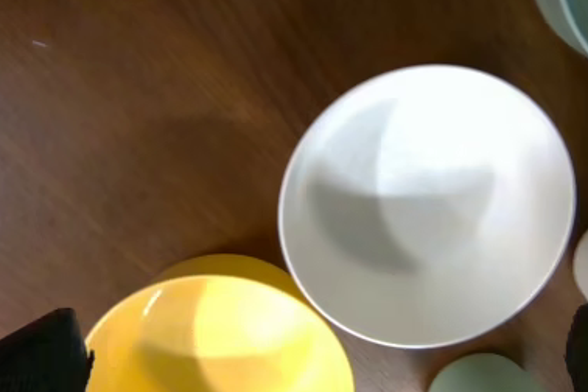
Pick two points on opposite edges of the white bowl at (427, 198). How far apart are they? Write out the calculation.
Physical size ≈ 12.0 cm
Opposite edges: (321, 312), (531, 102)
Size in pixels = √((531 - 321)² + (312 - 102)²) = 297 px
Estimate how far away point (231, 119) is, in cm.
23.5
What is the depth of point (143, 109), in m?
0.23
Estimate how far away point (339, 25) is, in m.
0.23
